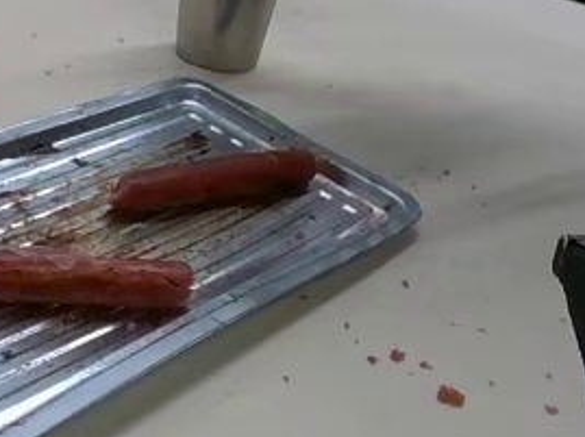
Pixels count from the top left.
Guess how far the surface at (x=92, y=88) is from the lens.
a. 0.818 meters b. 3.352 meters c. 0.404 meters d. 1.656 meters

c.

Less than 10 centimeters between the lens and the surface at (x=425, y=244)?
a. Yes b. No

b.

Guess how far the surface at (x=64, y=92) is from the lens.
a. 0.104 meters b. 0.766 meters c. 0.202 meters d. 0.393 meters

d.

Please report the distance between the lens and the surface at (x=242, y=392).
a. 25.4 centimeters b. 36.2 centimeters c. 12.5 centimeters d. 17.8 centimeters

a.

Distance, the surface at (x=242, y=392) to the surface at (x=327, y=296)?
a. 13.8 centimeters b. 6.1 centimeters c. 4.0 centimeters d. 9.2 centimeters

b.

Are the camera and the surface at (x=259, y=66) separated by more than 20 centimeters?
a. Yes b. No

a.

